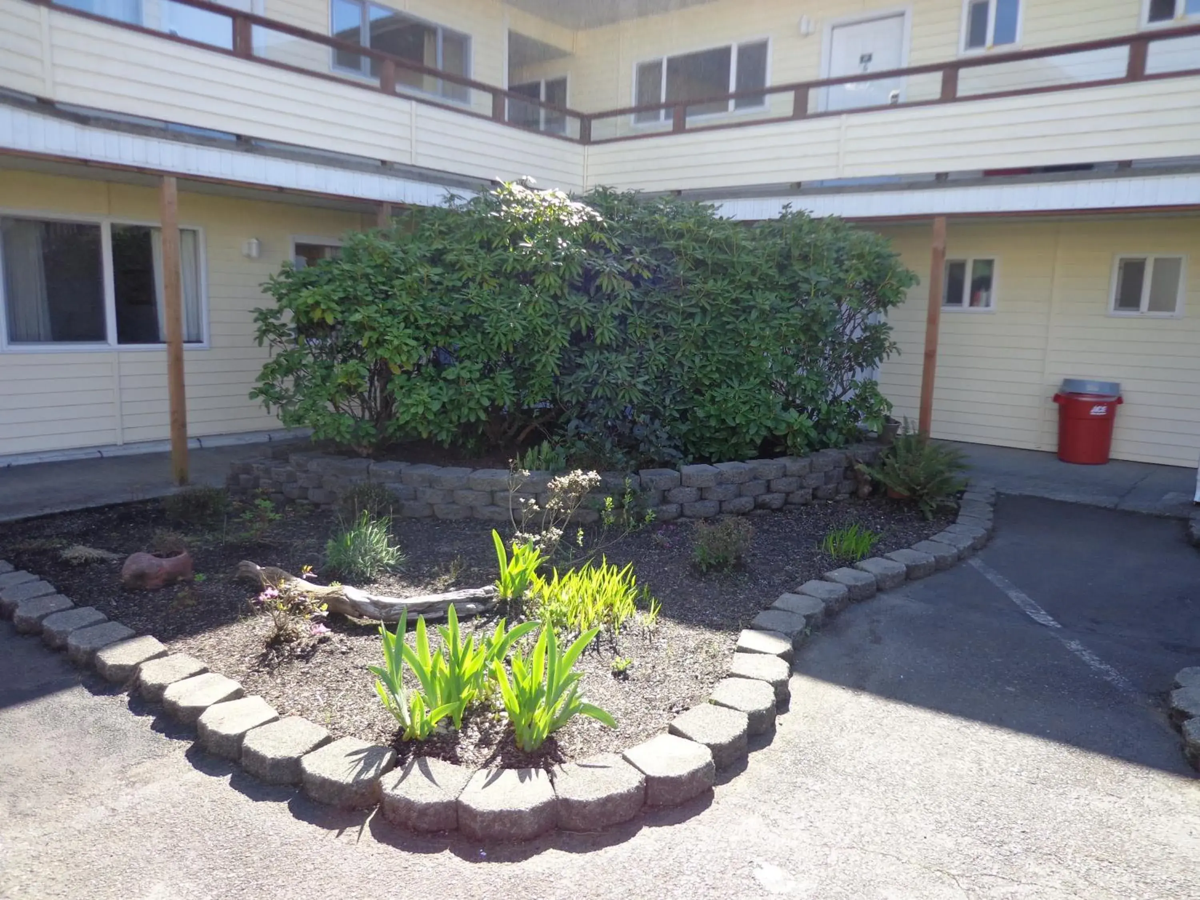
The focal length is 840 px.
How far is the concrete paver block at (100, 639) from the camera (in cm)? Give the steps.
Opposite edges: (68, 657), (119, 623)
Real size ≈ 31.1 cm
Size in pixels = √((119 − 68)² + (657 − 623)²) = 61 px
Distance from the camera = focal length × real size ÷ size in pixels = 840 × 31.1 ÷ 61 = 428.3 cm
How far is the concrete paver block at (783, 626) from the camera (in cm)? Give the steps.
Opposite edges: (758, 614), (807, 634)
Real size ≈ 30.6 cm
Size in pixels = √((807 − 758)² + (634 − 614)²) = 53 px
Distance from the camera = focal length × real size ÷ size in pixels = 840 × 30.6 ÷ 53 = 485.0 cm
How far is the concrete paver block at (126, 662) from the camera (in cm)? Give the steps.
Opposite edges: (101, 676), (153, 637)
Real size ≈ 32.0 cm
Size in pixels = √((153 − 101)² + (676 − 637)²) = 65 px
Distance from the camera = focal length × real size ÷ size in pixels = 840 × 32.0 ÷ 65 = 413.5 cm
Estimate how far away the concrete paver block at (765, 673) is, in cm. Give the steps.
Opposite edges: (732, 661), (789, 695)
Real size ≈ 33.3 cm
Size in pixels = √((789 − 732)² + (695 − 661)²) = 66 px
Distance from the camera = focal length × real size ÷ size in pixels = 840 × 33.3 ÷ 66 = 423.8 cm
